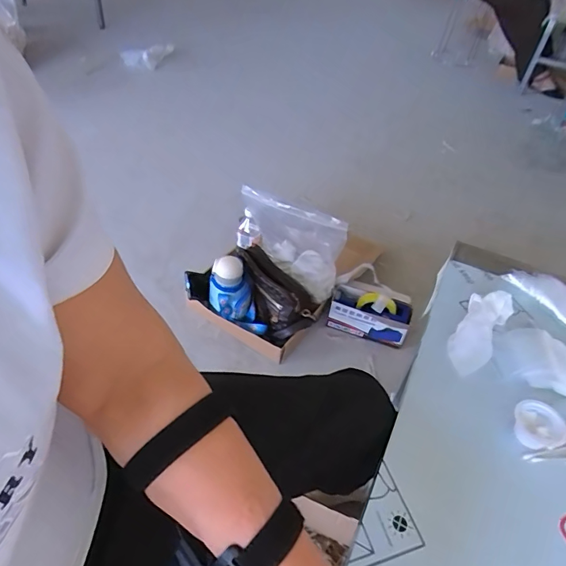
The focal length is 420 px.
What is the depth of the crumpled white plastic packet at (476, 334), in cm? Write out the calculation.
Opposite edges: (502, 290), (459, 375)
Actual span ≈ 13.0 cm
Span in the image = √((502 − 459)² + (375 − 290)²) = 95 px
Distance = focal length × actual span ÷ span in the image = 420 × 13.0 ÷ 95 = 57.5 cm
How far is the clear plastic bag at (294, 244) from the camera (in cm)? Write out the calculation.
Opposite edges: (241, 193), (348, 231)
Actual span ≈ 29.0 cm
Span in the image = √((348 − 241)² + (231 − 193)²) = 114 px
Distance = focal length × actual span ÷ span in the image = 420 × 29.0 ÷ 114 = 106.8 cm
